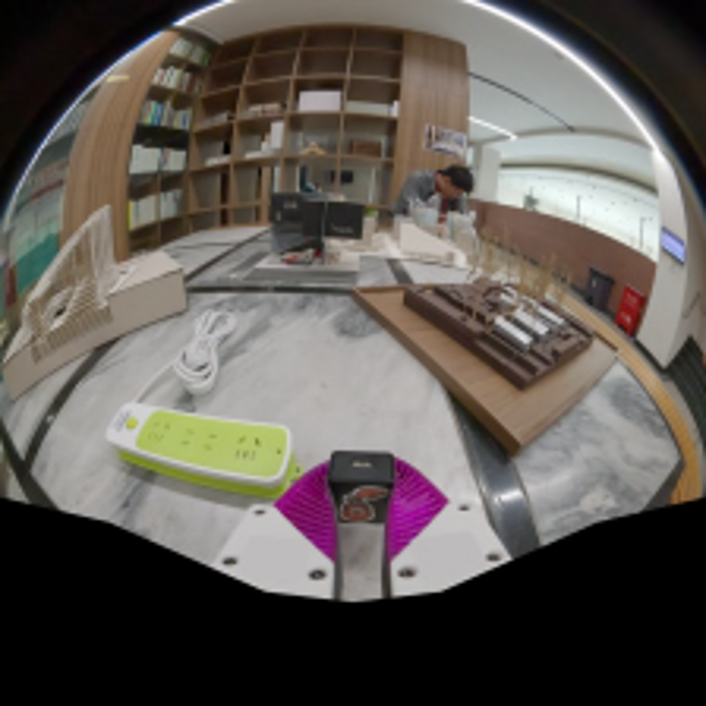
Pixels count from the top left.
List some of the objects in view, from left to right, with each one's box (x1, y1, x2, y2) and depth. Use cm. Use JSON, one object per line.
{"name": "green white power strip", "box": [107, 403, 303, 498], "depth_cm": 19.2}
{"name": "black box", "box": [271, 192, 321, 252], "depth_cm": 77.2}
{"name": "wooden board", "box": [353, 287, 618, 454], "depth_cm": 28.1}
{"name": "white architectural model", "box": [400, 221, 466, 265], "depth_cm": 102.8}

